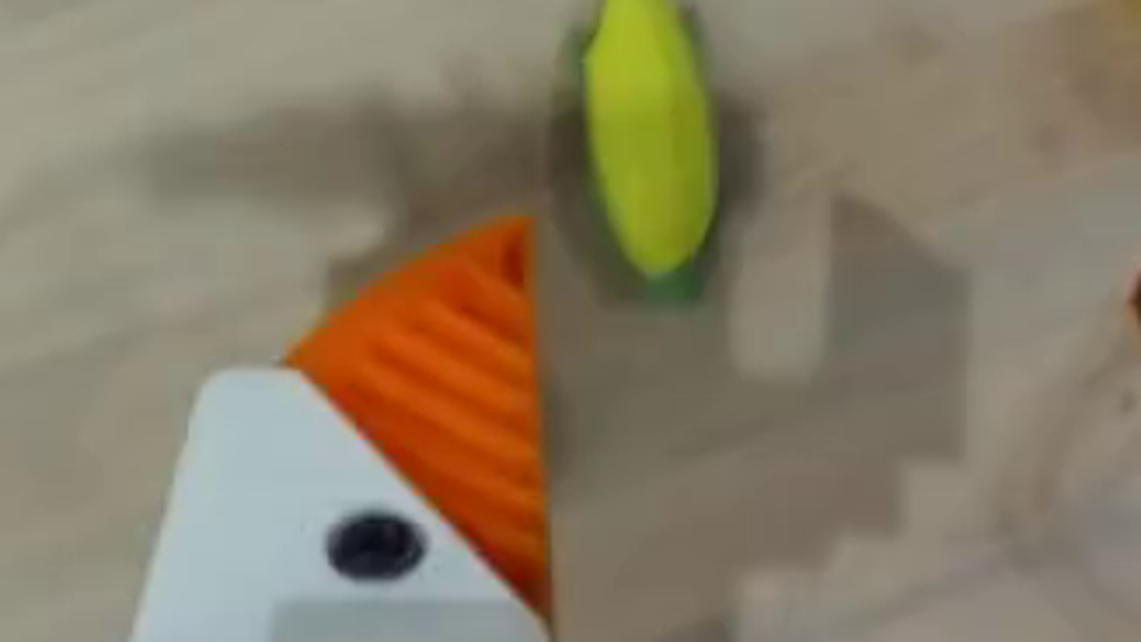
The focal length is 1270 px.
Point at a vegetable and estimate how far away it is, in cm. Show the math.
Pixel: (650, 127)
Opposite edges: (580, 136), (717, 136)
Size in pixels = 717 - 580 = 137 px
Physical size: about 3.8 cm
Distance = focal length * physical size / size in pixels = 1270 * 3.8 / 137 = 35.2 cm
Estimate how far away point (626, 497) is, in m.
0.370
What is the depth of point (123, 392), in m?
0.361
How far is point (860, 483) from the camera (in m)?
0.375
